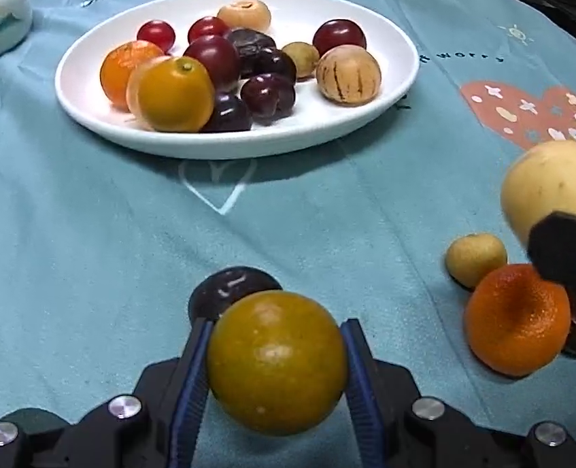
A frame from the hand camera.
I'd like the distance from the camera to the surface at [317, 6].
336 millimetres
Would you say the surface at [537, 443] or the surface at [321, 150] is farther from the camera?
The surface at [321, 150]
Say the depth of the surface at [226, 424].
134 millimetres
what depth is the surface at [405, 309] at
169 millimetres
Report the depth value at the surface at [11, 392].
129 millimetres
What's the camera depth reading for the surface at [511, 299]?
139 millimetres
